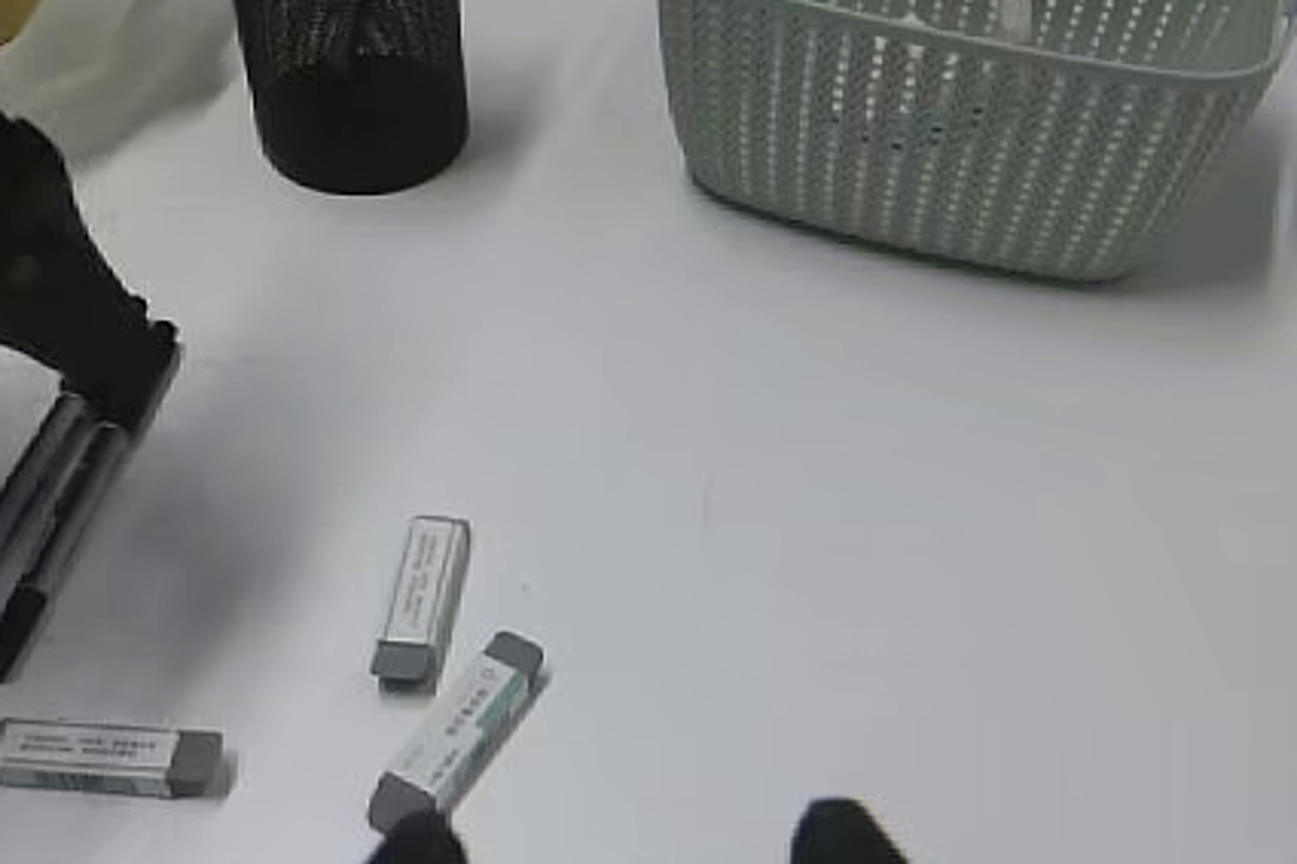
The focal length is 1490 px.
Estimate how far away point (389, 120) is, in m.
0.504
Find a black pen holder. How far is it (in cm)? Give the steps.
Position in the image: (346, 44)
Edges: (248, 71), (461, 55)
Apparent size = √((461 − 248)² + (71 − 55)²) = 214 px
Actual size ≈ 7.1 cm
Distance from the camera = focal length × actual size / apparent size = 1490 × 7.1 / 214 = 49.4 cm
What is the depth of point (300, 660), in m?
0.397
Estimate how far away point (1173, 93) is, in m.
0.431
